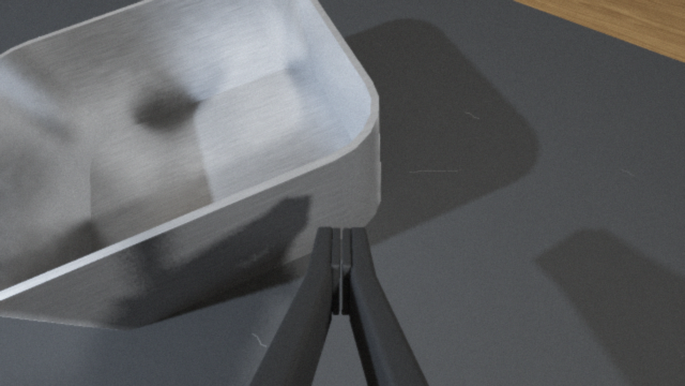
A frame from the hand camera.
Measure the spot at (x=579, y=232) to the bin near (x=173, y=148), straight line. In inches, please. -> 11.8 in
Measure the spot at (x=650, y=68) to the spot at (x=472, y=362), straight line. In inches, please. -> 10.4 in
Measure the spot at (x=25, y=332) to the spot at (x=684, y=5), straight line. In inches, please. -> 90.4 in
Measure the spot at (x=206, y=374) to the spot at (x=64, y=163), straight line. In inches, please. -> 7.4 in
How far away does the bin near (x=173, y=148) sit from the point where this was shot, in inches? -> 10.4 in
